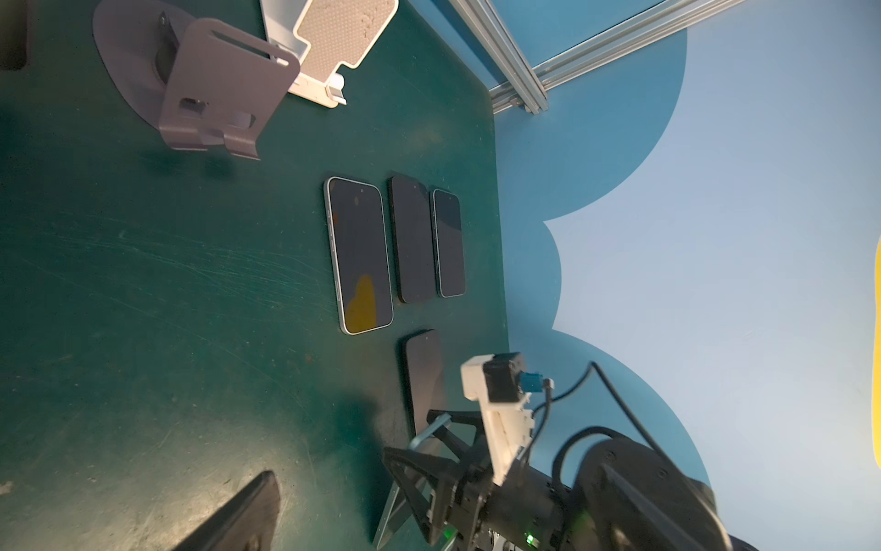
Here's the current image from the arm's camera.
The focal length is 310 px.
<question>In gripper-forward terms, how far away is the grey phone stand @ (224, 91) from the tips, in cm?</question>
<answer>15.0</answer>
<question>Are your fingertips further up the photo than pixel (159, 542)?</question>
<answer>yes</answer>
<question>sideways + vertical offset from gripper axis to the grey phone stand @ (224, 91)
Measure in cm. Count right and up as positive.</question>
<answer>-11.8, 11.1</answer>
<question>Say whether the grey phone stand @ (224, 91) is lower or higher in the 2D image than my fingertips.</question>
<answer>higher</answer>
